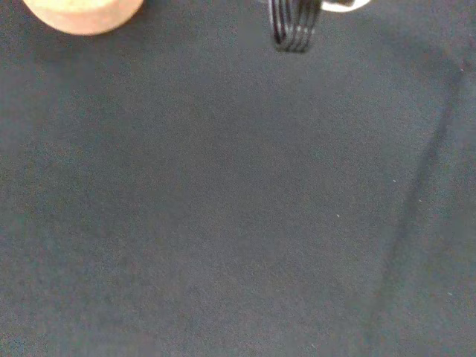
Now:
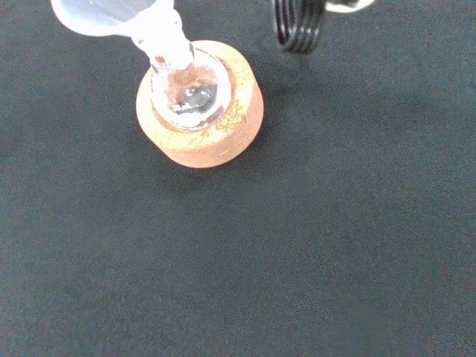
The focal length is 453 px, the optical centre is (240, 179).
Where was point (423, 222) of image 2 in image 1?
[297, 108]
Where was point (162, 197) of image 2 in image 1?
[31, 64]
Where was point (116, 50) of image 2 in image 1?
out of view
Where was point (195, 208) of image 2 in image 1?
[73, 80]
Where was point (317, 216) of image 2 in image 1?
[204, 97]
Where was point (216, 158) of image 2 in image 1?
[97, 25]
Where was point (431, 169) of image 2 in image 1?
[308, 60]
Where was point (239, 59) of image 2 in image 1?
out of view
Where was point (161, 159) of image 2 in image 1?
[28, 18]
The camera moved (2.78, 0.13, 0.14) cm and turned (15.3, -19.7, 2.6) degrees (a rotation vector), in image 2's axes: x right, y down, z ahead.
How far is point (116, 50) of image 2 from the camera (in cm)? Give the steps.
Same point in image 1: out of view, so can't triangulate
Estimated depth ~ 35.3 cm
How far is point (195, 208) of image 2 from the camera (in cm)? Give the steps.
Same point in image 1: (73, 80)
Lens distortion: small
Without the rotation = (73, 80) rotated by (-15.3, 19.7, -2.6) degrees = (237, 210)
Shift in x = 237 - 195 = 42 px
Pixels from centre = 237 - 240 = -3 px
Depth = (focal length * move right - pixels from centre * move ahead) / shift = (453 * 2.78 - (-3) * 0.14) / 42 = (1259.34 - (-0.42)) / 42 = 1259.76 / 42 = 30.0 cm
